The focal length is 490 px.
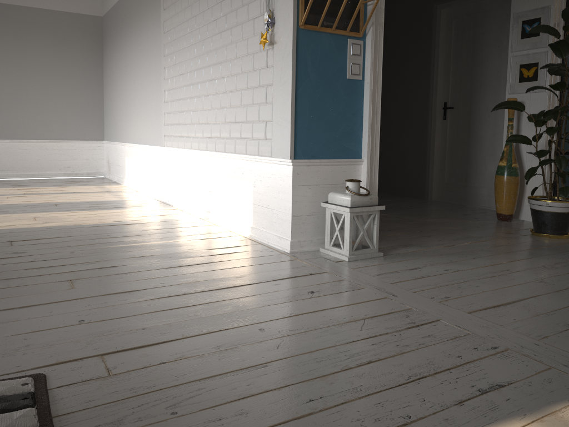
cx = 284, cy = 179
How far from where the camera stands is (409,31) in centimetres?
612

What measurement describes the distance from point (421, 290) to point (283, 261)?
85 centimetres

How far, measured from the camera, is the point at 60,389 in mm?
1425

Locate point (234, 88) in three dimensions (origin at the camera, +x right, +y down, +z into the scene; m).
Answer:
(-0.38, -0.69, 3.73)

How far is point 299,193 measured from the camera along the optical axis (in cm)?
314

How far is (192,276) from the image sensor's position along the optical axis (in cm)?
257

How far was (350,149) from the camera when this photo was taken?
3.32m

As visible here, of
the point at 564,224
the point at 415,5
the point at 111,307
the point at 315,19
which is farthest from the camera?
the point at 415,5

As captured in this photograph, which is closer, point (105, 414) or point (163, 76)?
point (105, 414)

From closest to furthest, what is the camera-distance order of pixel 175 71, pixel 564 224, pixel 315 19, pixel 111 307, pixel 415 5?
pixel 111 307
pixel 315 19
pixel 564 224
pixel 175 71
pixel 415 5

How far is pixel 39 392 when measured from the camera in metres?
1.38

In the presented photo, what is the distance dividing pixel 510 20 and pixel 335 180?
2.73m

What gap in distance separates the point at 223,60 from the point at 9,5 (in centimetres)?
530

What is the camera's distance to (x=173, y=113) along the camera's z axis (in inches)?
198

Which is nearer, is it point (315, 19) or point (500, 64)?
point (315, 19)

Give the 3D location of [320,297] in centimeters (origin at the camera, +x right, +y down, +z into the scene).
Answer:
(17, 54, 228)

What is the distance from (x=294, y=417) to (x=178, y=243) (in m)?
2.17

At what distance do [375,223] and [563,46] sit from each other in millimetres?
2157

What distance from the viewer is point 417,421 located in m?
1.30

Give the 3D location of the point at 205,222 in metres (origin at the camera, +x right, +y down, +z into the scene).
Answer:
(-0.67, 0.36, 4.14)

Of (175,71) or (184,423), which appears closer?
(184,423)

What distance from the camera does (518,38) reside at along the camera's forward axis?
458cm

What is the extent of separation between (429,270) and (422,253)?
43cm
